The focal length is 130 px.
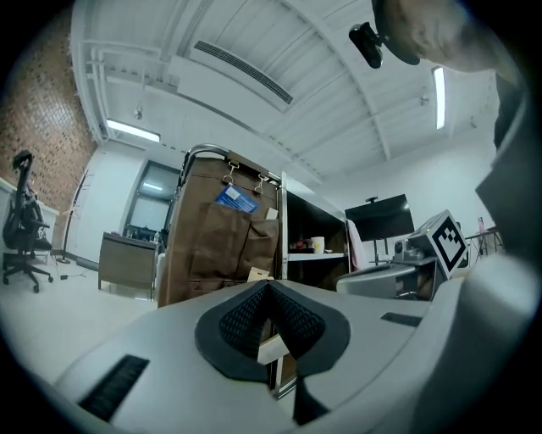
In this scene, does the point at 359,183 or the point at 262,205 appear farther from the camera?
the point at 359,183

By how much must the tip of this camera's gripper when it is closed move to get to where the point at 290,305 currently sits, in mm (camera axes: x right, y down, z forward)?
(5, 2, -41)

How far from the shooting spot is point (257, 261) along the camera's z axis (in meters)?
0.335

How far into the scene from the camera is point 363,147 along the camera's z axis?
2386mm

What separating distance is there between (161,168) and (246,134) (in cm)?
265.2

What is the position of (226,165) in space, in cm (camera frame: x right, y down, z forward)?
(-12.8, -14.8, 34.7)

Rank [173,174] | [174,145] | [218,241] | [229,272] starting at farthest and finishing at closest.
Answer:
[173,174] → [174,145] → [229,272] → [218,241]

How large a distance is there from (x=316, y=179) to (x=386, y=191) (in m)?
1.938

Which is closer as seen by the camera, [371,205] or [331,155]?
[371,205]

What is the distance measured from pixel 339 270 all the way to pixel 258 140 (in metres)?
2.435

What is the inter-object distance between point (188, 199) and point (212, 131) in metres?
2.399

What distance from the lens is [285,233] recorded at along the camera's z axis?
1.367 ft

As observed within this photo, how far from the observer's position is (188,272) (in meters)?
0.243

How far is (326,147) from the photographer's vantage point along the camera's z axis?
2.591 m

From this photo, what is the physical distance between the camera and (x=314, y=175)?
3.552 metres

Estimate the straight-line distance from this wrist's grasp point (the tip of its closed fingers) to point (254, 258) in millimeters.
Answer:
231

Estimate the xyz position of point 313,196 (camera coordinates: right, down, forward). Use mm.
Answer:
(221, -102, 628)

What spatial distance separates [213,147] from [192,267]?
1.028ft

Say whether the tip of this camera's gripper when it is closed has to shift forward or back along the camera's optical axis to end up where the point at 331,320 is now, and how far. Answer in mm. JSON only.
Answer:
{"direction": "back", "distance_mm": 66}

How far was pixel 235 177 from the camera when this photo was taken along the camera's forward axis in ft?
1.190

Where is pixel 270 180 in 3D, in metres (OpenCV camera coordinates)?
(0.001, -0.134, 0.461)

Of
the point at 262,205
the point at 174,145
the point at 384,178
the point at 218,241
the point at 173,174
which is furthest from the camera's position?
the point at 173,174

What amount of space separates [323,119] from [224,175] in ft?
8.293

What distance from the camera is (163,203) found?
2.719 m

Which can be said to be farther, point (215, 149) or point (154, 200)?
point (154, 200)

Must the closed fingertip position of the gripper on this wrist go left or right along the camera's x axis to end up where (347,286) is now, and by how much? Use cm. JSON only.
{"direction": "right", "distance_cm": 9.2}

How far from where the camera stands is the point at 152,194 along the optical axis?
2588mm
